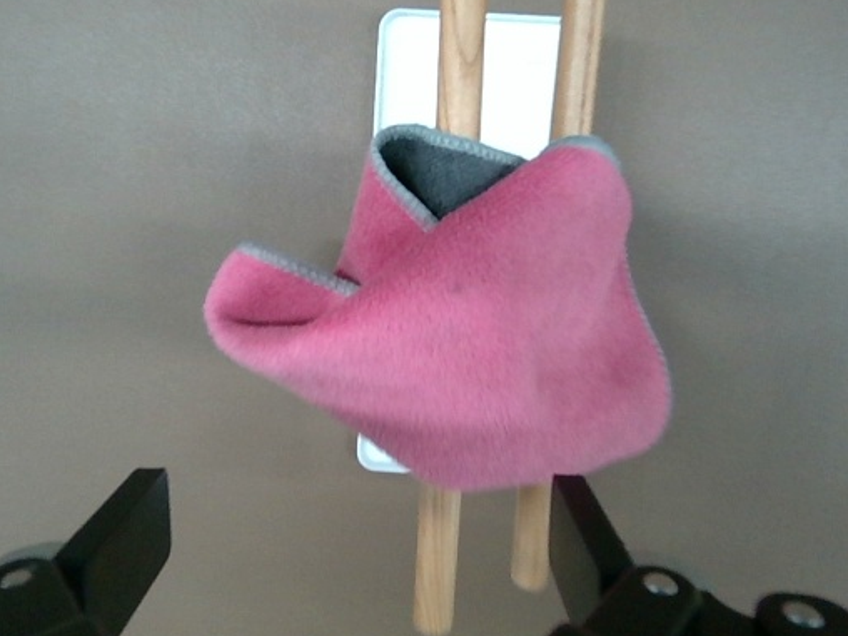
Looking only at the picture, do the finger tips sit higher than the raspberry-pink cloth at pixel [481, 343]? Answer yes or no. No.
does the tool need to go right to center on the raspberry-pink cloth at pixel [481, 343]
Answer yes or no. Yes.
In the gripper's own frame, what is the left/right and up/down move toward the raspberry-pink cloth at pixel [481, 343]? The in-plane displacement from the gripper axis to the raspberry-pink cloth at pixel [481, 343] amounts to 0.034 meters right and 0.035 meters up.
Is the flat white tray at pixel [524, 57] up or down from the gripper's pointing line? To aim directly at the flat white tray at pixel [524, 57], the end effector must shift, in its own frame, up.
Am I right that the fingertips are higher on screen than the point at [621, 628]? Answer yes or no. Yes.
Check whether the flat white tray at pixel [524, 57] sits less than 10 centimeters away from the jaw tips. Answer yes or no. No.
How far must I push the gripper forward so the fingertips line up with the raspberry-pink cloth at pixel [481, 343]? Depth-wise, along the approach, the raspberry-pink cloth at pixel [481, 343] lies in front of the fingers by 0.038 meters.
